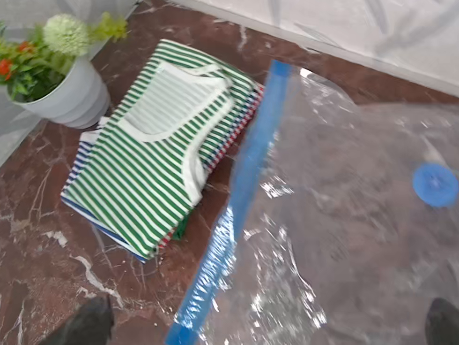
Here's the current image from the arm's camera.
the blue zip strip @ [191, 314] left-right offset = 99mm left.
hand lateral shift for the round blue valve = 219mm right.
distance camera to the round blue valve = 413mm.
